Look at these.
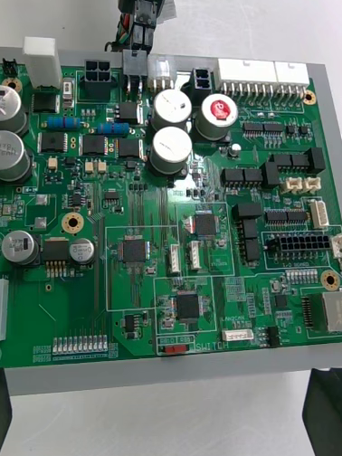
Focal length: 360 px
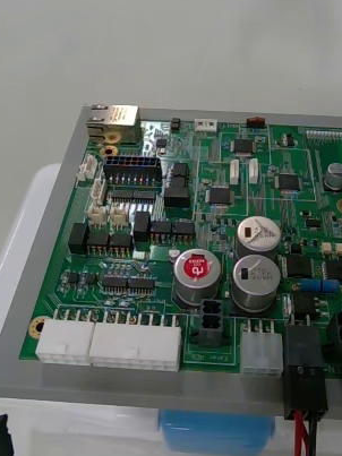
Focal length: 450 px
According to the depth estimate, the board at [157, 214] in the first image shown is 163 mm from the camera.
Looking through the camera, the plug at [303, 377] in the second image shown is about 143 mm away.
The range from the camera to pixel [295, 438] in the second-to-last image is 307 mm.
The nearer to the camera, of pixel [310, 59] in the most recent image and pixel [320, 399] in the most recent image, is pixel [320, 399] in the most recent image.
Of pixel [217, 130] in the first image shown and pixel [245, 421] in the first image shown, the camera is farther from pixel [245, 421] in the first image shown.
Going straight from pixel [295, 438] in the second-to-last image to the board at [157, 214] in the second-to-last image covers 256 mm.
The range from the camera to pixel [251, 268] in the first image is 165 mm.
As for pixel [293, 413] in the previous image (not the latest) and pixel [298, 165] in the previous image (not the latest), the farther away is pixel [293, 413] in the previous image (not the latest).
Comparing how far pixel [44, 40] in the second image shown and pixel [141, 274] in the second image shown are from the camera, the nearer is pixel [141, 274] in the second image shown.
